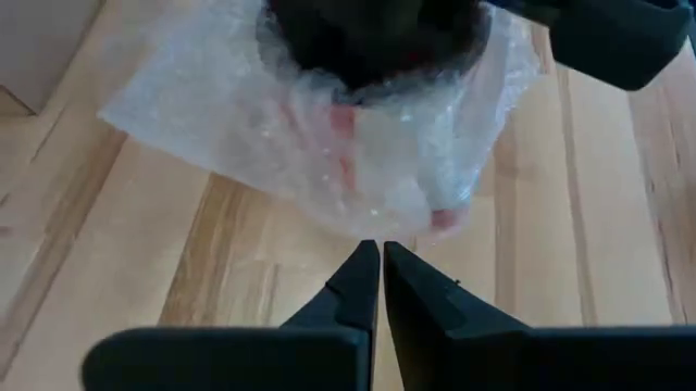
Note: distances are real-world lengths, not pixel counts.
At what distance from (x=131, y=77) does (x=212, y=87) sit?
6.7 centimetres

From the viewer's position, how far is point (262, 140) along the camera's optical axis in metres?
0.233

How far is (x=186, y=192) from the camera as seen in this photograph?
22.1 centimetres

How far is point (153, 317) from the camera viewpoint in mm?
190

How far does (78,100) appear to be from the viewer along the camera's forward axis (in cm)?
25.5

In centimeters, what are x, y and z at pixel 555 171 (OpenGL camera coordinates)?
(12.7, 1.8, -21.7)

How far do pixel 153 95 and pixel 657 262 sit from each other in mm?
338

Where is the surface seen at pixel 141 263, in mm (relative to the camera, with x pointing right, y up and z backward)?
(-121, -37, -203)

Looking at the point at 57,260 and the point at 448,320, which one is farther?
the point at 57,260

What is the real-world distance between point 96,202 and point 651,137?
35.8 centimetres

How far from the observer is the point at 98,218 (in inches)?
8.49

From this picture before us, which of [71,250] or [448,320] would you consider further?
[71,250]

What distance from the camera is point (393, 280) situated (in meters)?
0.088

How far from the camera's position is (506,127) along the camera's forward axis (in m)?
0.232

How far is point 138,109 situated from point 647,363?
29.3 cm

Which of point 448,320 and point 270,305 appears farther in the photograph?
point 270,305

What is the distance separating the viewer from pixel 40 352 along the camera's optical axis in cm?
18.5
